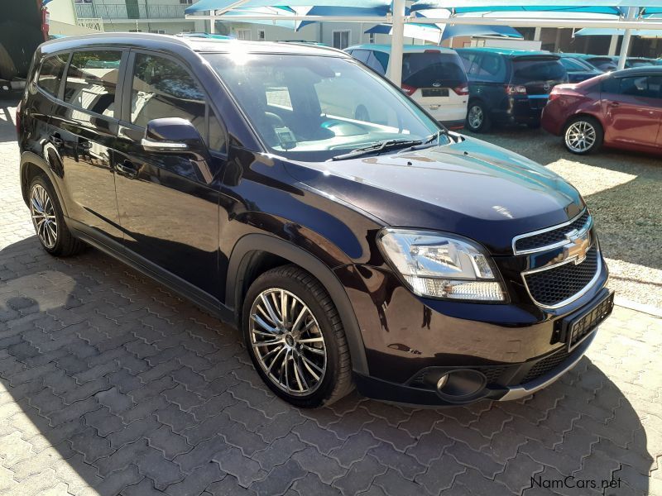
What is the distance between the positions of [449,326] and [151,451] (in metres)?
1.57

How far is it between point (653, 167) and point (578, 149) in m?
1.23

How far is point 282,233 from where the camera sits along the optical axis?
8.53ft

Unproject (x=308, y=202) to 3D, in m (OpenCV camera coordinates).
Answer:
(-0.11, -0.22, 2.52)

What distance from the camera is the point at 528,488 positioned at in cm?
241

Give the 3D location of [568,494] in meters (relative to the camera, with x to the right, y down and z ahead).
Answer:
(1.06, 1.10, 2.38)

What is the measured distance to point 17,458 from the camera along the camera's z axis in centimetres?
253

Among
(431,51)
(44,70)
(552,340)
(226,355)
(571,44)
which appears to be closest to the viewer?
(552,340)

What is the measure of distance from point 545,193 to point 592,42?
129 feet

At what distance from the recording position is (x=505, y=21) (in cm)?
688

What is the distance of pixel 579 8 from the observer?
7.83m

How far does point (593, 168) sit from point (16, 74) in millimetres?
13744

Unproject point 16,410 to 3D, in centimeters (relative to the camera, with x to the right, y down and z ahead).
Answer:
(-169, 87, 286)

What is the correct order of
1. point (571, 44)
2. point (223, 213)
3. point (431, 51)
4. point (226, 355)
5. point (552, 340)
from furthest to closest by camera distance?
point (571, 44) > point (431, 51) > point (226, 355) > point (223, 213) > point (552, 340)

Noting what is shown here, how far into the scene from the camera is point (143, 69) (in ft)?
11.2

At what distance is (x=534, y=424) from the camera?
282 cm

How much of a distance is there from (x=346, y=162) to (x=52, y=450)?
2.03m

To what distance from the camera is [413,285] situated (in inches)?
89.2

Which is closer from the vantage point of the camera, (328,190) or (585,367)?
(328,190)

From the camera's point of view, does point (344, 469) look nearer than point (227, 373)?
Yes

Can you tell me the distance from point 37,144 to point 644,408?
15.9 ft

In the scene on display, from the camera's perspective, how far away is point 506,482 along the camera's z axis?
8.01 ft
